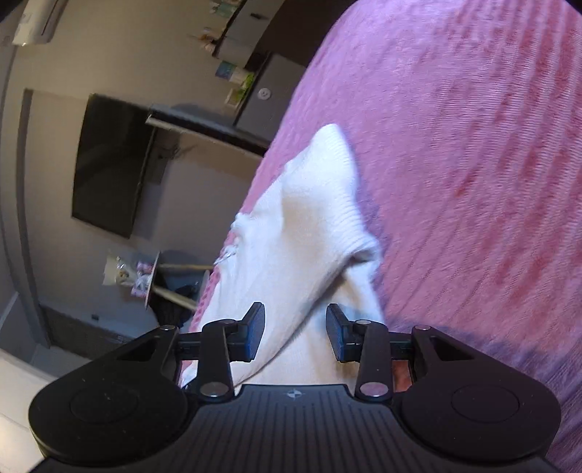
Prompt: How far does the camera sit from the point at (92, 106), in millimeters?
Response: 1152 mm

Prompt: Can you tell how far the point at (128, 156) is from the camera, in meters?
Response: 1.404 m

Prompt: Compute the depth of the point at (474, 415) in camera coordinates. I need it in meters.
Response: 0.041 m

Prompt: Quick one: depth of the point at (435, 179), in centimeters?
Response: 11.9 cm

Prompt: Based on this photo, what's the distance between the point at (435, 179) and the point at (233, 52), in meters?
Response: 1.221 m

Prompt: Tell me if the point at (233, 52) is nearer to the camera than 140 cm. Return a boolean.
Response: True

